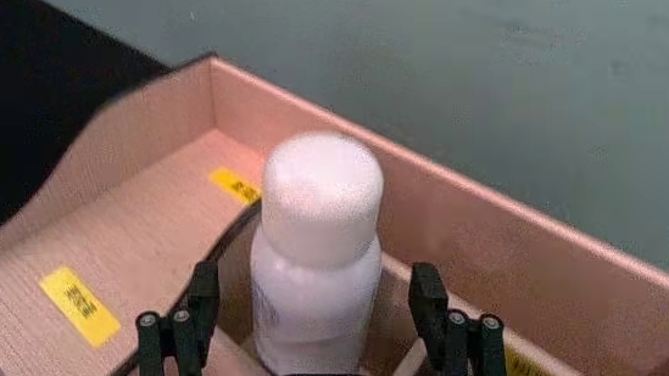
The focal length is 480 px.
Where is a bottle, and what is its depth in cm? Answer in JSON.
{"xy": [316, 246], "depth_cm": 13.4}
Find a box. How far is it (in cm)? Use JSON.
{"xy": [140, 200], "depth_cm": 27.5}
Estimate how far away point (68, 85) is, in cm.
53.2
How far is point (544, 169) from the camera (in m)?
0.323
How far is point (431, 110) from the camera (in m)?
0.360
